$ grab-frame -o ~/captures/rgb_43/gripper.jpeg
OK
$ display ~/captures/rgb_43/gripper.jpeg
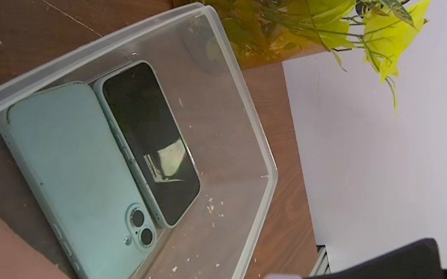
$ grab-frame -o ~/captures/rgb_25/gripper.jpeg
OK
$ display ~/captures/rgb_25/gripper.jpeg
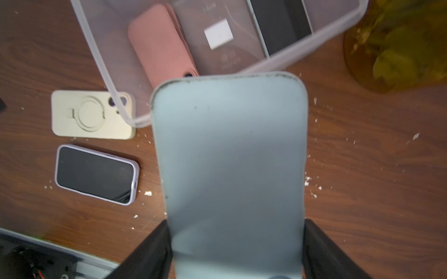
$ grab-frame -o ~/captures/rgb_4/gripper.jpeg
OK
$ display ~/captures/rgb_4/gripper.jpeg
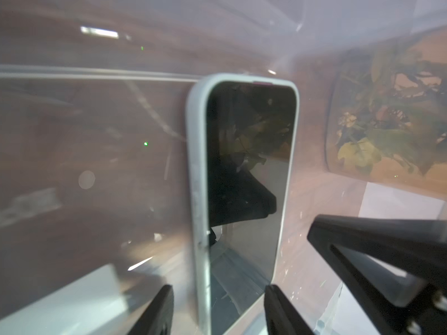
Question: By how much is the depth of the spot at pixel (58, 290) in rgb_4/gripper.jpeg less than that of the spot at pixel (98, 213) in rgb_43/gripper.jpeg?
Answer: 21 centimeters

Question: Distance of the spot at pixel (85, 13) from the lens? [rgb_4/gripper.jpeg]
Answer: 6 centimeters

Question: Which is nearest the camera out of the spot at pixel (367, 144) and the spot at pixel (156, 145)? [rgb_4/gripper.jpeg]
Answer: the spot at pixel (156, 145)

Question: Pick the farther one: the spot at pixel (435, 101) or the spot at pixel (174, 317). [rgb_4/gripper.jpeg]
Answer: the spot at pixel (435, 101)

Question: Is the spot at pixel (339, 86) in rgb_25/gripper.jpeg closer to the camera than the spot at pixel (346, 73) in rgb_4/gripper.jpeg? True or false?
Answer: false

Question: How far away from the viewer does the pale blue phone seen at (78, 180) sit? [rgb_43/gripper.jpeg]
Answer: 27 centimeters

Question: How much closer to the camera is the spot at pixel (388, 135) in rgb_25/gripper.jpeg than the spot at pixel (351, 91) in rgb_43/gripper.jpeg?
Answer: 44 centimeters

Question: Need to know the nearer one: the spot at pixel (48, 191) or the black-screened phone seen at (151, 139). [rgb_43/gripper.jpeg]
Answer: the spot at pixel (48, 191)

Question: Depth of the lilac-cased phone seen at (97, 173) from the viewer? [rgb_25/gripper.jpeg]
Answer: 28 centimeters

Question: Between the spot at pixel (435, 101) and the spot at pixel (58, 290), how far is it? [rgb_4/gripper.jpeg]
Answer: 27 centimeters

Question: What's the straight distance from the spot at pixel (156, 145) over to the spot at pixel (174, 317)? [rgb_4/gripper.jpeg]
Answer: 10 centimeters

